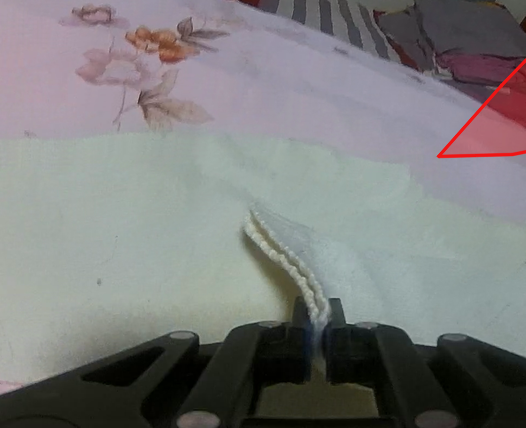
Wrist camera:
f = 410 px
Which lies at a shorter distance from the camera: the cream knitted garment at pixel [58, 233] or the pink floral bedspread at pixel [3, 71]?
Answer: cream knitted garment
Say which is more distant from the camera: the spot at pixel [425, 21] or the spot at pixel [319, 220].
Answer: spot at pixel [425, 21]
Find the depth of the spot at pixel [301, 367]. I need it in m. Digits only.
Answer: 0.10
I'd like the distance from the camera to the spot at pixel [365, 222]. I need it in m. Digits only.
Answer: 0.23
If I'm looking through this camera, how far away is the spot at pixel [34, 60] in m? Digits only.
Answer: 0.22
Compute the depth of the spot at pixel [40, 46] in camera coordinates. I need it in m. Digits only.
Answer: 0.23
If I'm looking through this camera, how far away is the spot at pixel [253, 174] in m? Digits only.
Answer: 0.22
